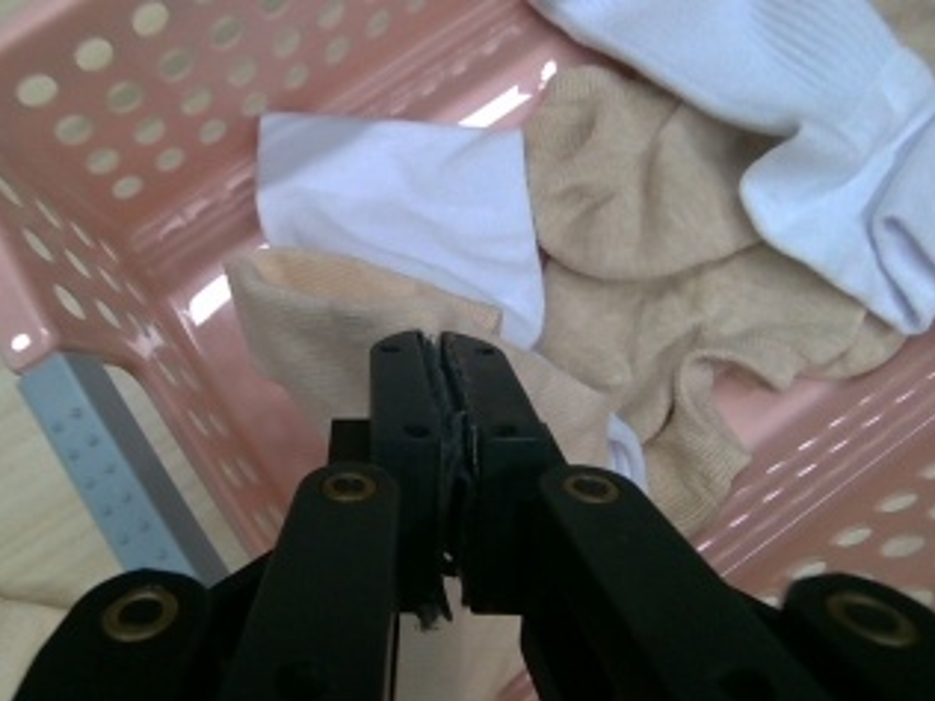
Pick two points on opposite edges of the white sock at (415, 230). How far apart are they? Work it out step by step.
Actual size ≈ 8.1 cm
Opposite edges: (262, 219), (534, 240)
Size in pixels = √((534 - 262)² + (240 - 219)²) = 273 px
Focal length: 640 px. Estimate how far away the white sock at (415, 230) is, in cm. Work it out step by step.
Depth = focal length × actual size / size in pixels = 640 × 8.1 / 273 = 19.0 cm
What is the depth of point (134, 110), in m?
0.17
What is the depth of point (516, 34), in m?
0.21
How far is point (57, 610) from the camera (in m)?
0.19
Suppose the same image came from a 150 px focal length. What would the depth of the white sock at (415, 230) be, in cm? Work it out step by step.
Depth = focal length × actual size / size in pixels = 150 × 8.1 / 273 = 4.5 cm
